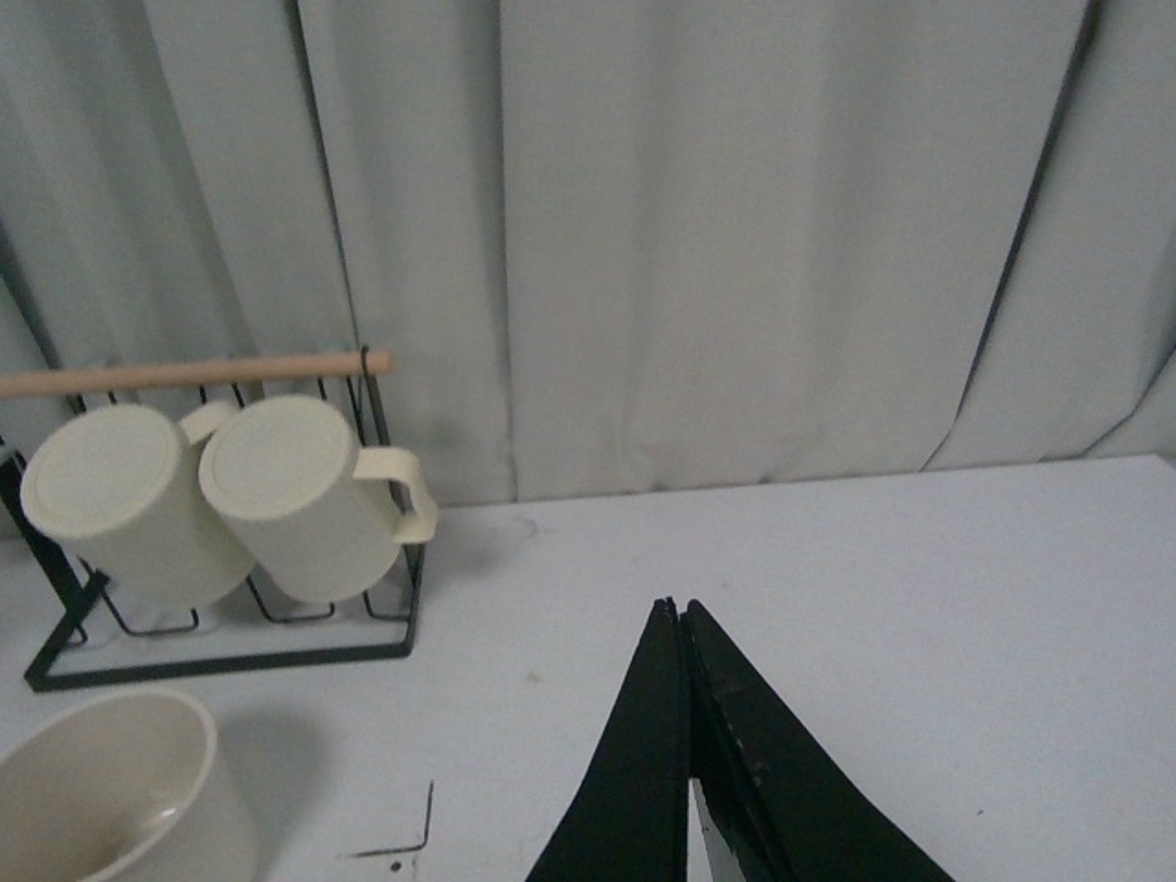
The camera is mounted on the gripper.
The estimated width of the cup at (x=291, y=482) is 8 centimeters.
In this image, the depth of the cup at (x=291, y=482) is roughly 35 centimeters.
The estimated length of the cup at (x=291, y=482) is 12 centimeters.
